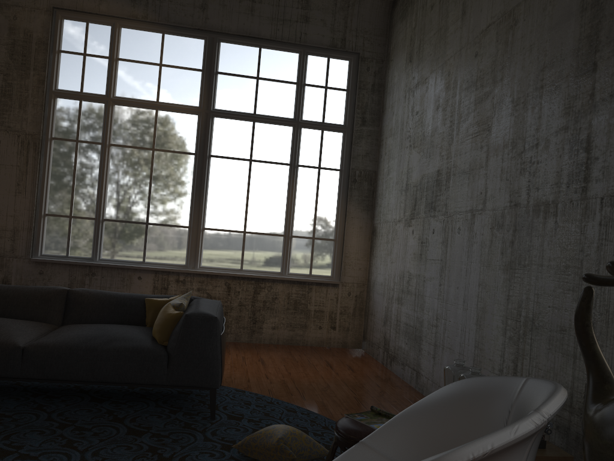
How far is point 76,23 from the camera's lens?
7.24m

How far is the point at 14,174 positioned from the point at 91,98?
1434 millimetres

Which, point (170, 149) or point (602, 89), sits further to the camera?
point (170, 149)

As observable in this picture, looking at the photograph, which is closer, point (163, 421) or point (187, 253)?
point (163, 421)

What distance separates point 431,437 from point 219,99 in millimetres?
6401

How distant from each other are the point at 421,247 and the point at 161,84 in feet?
14.1

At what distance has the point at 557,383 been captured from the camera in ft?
5.60

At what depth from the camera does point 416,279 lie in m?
5.96

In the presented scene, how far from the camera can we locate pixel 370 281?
7.72 metres

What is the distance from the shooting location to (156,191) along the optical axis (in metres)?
7.43

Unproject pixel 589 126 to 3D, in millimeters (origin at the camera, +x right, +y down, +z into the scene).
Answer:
(1765, -753, 3317)

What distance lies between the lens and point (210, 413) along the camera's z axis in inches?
164

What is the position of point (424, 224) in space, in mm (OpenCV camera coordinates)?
(1297, -258, 5852)

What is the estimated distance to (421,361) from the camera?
5613 mm

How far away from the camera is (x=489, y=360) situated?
426 cm

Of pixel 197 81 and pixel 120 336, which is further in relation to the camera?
pixel 197 81

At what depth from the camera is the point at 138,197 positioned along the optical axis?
739 cm

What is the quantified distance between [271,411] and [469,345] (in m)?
1.80

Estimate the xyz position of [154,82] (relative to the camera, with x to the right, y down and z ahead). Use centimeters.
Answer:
(-213, -230, 741)

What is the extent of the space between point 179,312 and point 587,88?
3309mm

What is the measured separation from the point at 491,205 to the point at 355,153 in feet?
11.9

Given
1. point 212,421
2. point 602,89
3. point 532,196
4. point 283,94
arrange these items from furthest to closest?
1. point 283,94
2. point 212,421
3. point 532,196
4. point 602,89

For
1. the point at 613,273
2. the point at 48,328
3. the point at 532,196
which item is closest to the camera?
the point at 613,273
